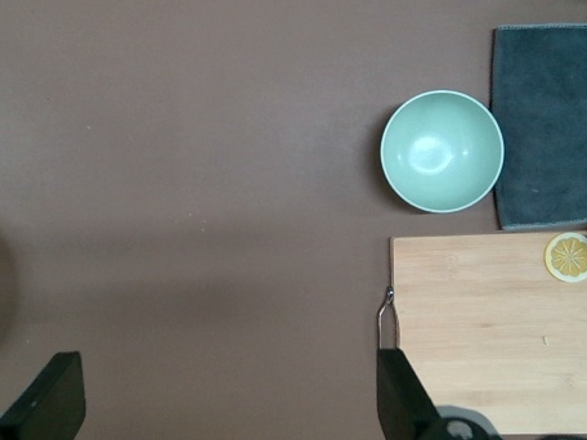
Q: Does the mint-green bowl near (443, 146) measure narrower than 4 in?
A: no
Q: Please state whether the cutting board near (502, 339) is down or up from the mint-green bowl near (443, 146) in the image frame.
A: down
